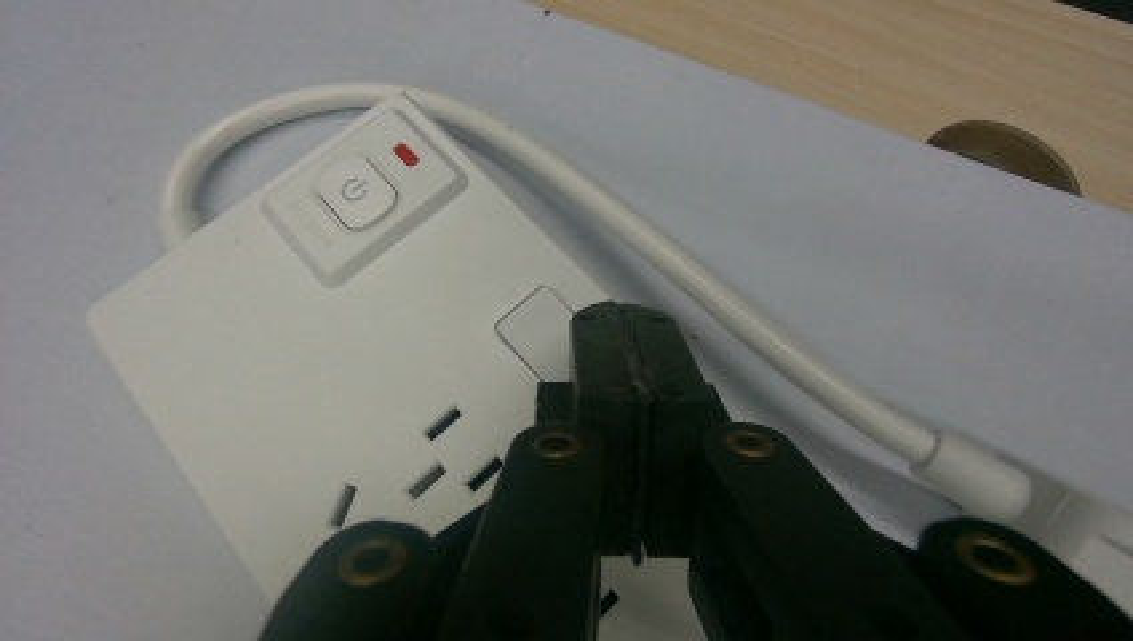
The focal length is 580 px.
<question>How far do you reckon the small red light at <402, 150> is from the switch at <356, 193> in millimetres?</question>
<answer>14 millimetres</answer>
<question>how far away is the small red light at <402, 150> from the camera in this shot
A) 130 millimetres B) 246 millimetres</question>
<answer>A</answer>
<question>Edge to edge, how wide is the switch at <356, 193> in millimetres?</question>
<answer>13 millimetres</answer>
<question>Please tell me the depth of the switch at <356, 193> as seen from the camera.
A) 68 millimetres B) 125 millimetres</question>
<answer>B</answer>
